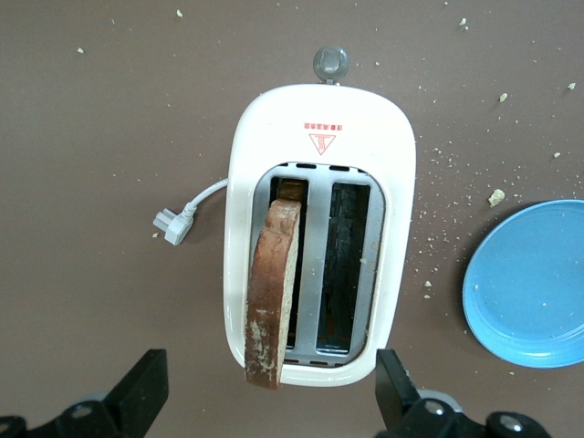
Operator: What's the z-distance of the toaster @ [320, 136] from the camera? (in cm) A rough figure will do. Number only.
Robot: 23
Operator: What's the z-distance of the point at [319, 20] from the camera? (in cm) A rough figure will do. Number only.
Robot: 36
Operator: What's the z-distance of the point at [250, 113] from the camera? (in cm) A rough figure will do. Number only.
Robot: 23
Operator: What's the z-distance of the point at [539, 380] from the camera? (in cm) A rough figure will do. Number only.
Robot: 44
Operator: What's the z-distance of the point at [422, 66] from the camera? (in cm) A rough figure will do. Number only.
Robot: 36
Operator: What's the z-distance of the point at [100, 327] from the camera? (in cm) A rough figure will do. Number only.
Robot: 45
